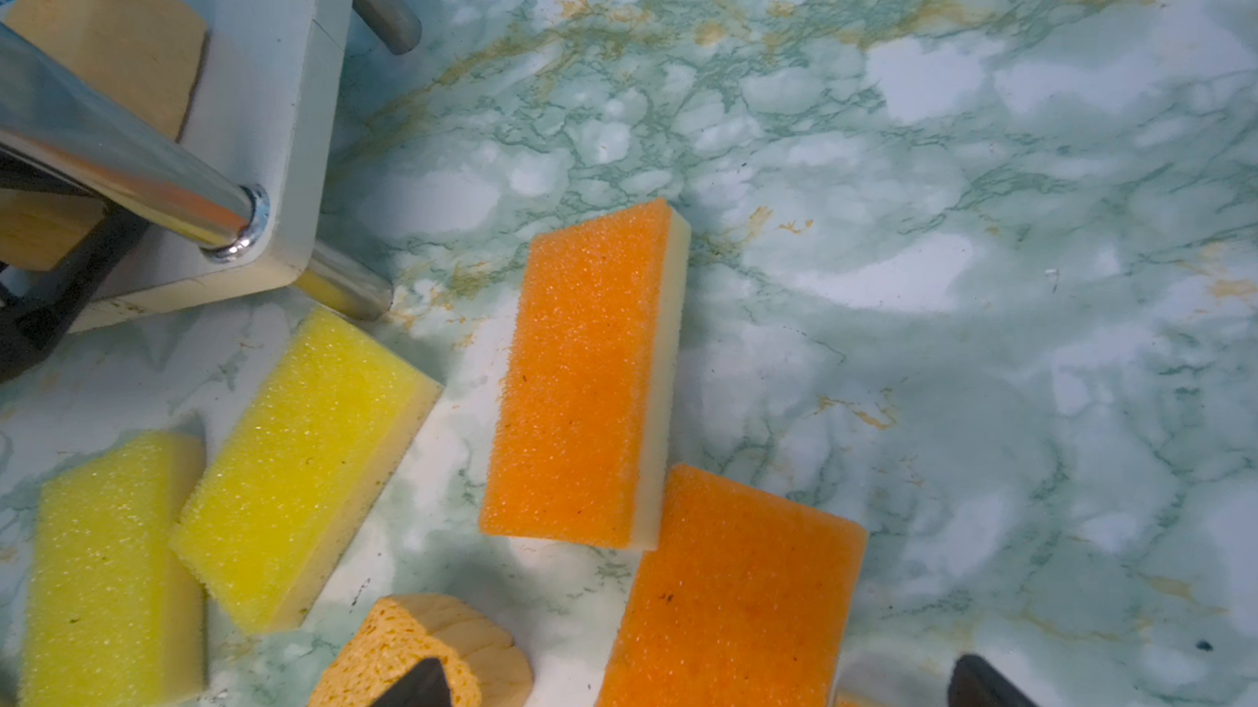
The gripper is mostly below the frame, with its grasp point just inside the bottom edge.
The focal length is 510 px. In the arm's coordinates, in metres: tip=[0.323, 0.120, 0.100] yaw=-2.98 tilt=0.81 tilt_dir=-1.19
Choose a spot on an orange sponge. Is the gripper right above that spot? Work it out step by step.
Orange sponge: pixel (710, 705)
Spot straight below the gripper: (740, 635)
Offset right in the picture ≈ -0.010 m
Offset up in the picture ≈ -0.019 m
Picture right, in the arm's axes = (cos(yaw), sin(yaw)) = (cos(-2.98), sin(-2.98)) = (-0.987, -0.161)
Picture up, in the arm's axes = (-sin(yaw), cos(yaw)) = (0.161, -0.987)
Move = offset right * picture right + offset up * picture up = -0.010 * (-0.987, -0.161) + (-0.019) * (0.161, -0.987) = (0.007, 0.020) m
Target = tip + move = (0.323, 0.120) + (0.007, 0.020) = (0.330, 0.140) m
Length of the move = sqrt(0.007^2 + 0.020^2) = 0.021 m
Lined up (within 0.02 m)? 0.021 >= 0.02, so no
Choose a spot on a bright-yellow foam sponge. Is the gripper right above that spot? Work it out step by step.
Bright-yellow foam sponge: pixel (291, 485)
Spot straight below the gripper: (740, 635)
Offset right in the picture ≈ -0.187 m
Offset up in the picture ≈ 0.050 m
Picture right, in the arm's axes = (cos(yaw), sin(yaw)) = (cos(-2.98), sin(-2.98)) = (-0.987, -0.161)
Picture up, in the arm's axes = (-sin(yaw), cos(yaw)) = (0.161, -0.987)
Move = offset right * picture right + offset up * picture up = -0.187 * (-0.987, -0.161) + 0.050 * (0.161, -0.987) = (0.193, -0.019) m
Target = tip + move = (0.323, 0.120) + (0.193, -0.019) = (0.516, 0.101) m
Length of the move = sqrt(0.193^2 + (-0.019)^2) = 0.194 m
Lined up (within 0.02 m)? 0.194 >= 0.02, so no
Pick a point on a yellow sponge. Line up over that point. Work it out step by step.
Yellow sponge: pixel (113, 625)
Spot straight below the gripper: (740, 635)
Offset right in the picture ≈ -0.265 m
Offset up in the picture ≈ -0.002 m
Picture right, in the arm's axes = (cos(yaw), sin(yaw)) = (cos(-2.98), sin(-2.98)) = (-0.987, -0.161)
Picture up, in the arm's axes = (-sin(yaw), cos(yaw)) = (0.161, -0.987)
Move = offset right * picture right + offset up * picture up = -0.265 * (-0.987, -0.161) + (-0.002) * (0.161, -0.987) = (0.261, 0.045) m
Target = tip + move = (0.323, 0.120) + (0.261, 0.045) = (0.584, 0.165) m
Length of the move = sqrt(0.261^2 + 0.045^2) = 0.265 m
Lined up before moving (within 0.02 m)? 0.265 >= 0.02, so no
